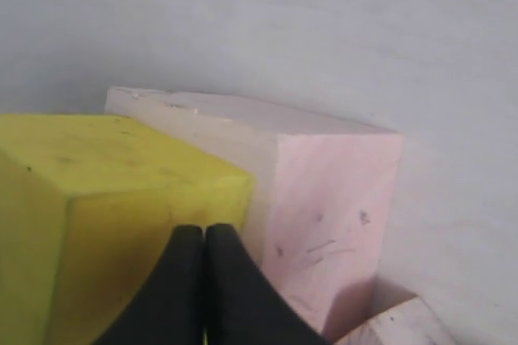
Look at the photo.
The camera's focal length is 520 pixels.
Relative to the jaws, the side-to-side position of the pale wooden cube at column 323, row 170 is thirty-seven millimetres right.
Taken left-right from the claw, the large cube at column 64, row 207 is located twenty-nine millimetres left.
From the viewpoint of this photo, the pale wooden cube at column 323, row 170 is one hundred fifty-nine millimetres away.
